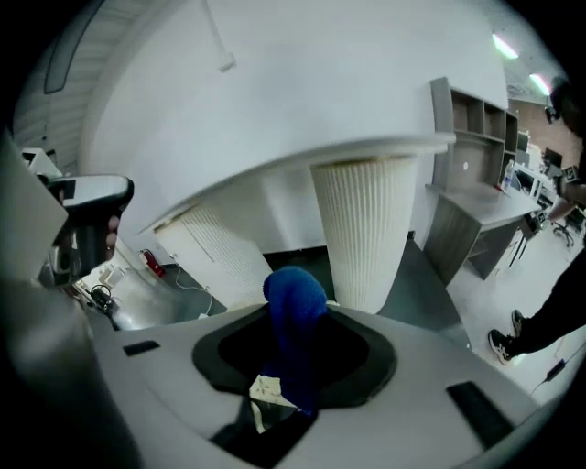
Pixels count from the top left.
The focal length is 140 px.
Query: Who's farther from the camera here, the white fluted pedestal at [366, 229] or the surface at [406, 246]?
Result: the surface at [406, 246]
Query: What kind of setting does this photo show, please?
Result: It shows an indoor space with white walls that looks like an office or a lab.
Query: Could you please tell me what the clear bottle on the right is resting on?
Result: The grey desk.
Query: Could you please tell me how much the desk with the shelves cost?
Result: I'm sorry, but the photo doesn't show what the desk cost.
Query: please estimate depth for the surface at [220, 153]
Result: 26 inches
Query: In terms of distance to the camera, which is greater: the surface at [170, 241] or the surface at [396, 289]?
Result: the surface at [396, 289]
